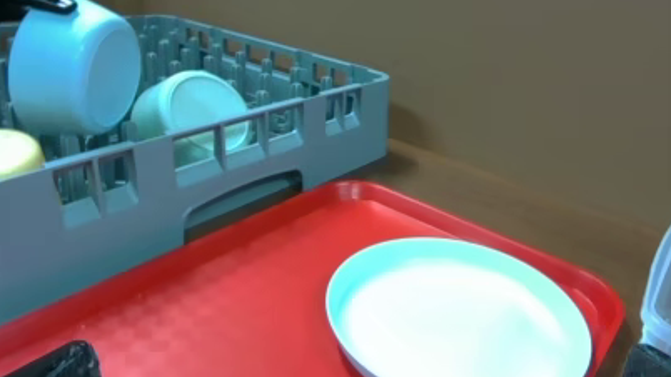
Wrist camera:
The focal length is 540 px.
Nearer to camera: point x=0, y=191, or point x=458, y=294?
Answer: point x=0, y=191
Nearer to camera: point x=271, y=331, or point x=439, y=199?
Answer: point x=271, y=331
Nearer to camera: point x=376, y=314, or point x=247, y=159?
Answer: point x=376, y=314
